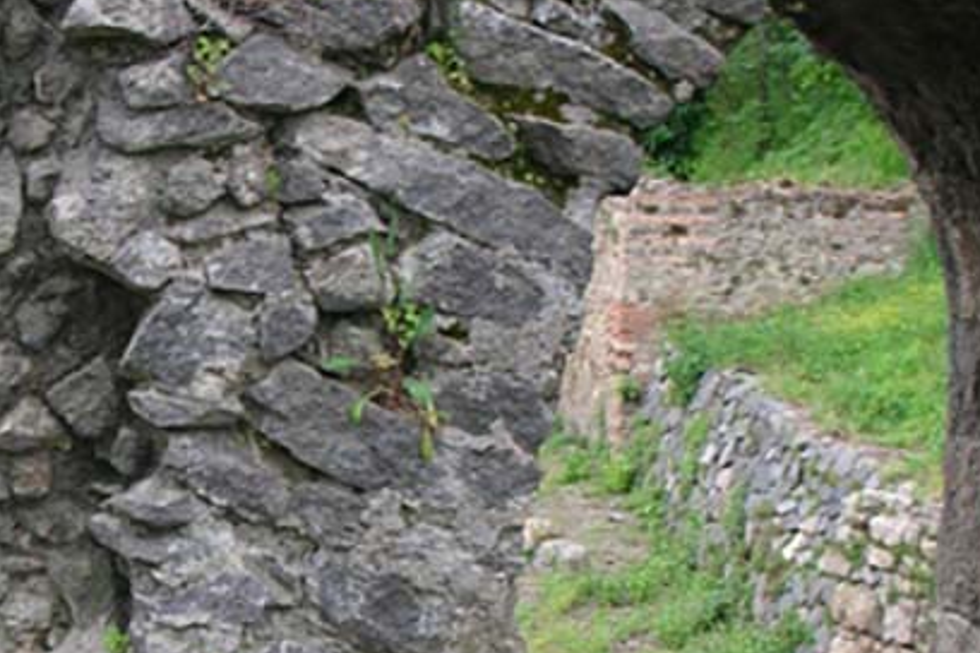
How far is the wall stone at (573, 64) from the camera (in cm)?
336.1
